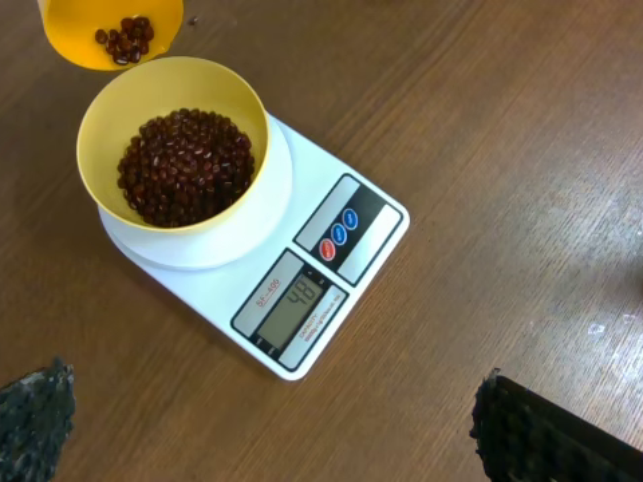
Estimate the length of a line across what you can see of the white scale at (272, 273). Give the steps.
Actual size: about 15.2 cm
Edge pixels: (191, 306), (313, 143)
Apparent size = sqrt((313 - 191)^2 + (306 - 143)^2) = 204 px
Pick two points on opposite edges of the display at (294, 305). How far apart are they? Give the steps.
Actual size: about 5.1 cm
Edge pixels: (268, 341), (312, 281)
Apparent size = sqrt((312 - 268)^2 + (341 - 281)^2) = 74 px
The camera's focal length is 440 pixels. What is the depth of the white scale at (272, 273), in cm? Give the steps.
Distance = focal length * actual size / apparent size = 440 * 15.2 / 204 = 32.8 cm
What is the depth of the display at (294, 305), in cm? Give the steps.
Distance = focal length * actual size / apparent size = 440 * 5.1 / 74 = 30.3 cm
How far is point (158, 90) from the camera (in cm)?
30.1
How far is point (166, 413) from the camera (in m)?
0.302
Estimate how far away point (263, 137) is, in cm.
28.0
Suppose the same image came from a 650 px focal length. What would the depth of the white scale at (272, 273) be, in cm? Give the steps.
Distance = focal length * actual size / apparent size = 650 * 15.2 / 204 = 48.4 cm
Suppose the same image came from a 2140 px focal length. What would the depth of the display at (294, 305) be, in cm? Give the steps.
Distance = focal length * actual size / apparent size = 2140 * 5.1 / 74 = 147.5 cm
